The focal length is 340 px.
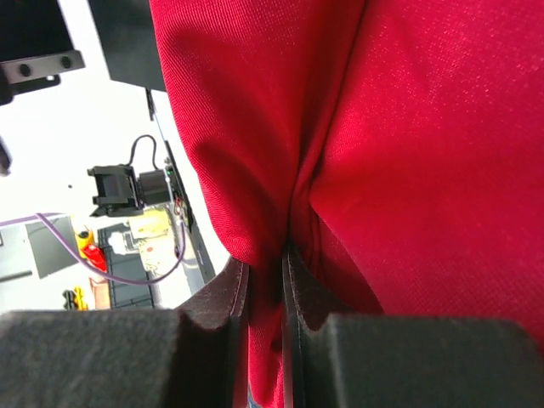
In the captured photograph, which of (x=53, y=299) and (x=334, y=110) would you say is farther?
(x=53, y=299)

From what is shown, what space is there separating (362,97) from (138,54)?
0.366ft

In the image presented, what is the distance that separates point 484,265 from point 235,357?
0.06 m

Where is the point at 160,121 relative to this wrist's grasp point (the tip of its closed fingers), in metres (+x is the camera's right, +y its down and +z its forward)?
(-0.234, -0.199, 0.548)

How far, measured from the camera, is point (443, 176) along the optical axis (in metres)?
0.08

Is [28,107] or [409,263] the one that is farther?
[28,107]

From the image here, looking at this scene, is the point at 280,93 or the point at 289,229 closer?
the point at 280,93

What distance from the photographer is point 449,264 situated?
0.08 meters

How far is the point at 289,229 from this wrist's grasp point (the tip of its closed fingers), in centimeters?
2.2

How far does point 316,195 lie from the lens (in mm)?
123

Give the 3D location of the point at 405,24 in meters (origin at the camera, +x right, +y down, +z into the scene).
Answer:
(0.034, -0.047, 0.084)

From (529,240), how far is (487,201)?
0.037 ft

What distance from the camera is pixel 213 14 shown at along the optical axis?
0.08 meters

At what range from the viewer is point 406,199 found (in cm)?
9.0

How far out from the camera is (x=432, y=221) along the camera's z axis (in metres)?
0.08

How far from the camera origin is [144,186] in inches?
22.51

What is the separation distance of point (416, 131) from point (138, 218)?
3.406 ft

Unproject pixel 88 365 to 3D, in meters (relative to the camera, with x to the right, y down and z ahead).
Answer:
(-0.017, 0.015, 0.031)

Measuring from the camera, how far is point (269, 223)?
12.0 cm

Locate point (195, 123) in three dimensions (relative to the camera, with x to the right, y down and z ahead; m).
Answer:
(-0.022, -0.024, 0.097)

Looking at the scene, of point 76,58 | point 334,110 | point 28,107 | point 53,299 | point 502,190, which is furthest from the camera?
point 53,299

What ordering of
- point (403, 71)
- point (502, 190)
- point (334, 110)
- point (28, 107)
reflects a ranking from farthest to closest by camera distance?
1. point (28, 107)
2. point (334, 110)
3. point (403, 71)
4. point (502, 190)

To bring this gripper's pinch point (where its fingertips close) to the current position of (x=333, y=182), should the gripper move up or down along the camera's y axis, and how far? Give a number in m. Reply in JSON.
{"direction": "up", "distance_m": 0.028}

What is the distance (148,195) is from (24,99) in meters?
0.39

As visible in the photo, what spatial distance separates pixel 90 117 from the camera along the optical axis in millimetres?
774

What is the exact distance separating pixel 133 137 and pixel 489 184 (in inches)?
35.32

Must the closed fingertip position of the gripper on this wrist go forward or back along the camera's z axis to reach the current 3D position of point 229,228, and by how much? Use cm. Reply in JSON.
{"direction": "back", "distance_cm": 3.8}
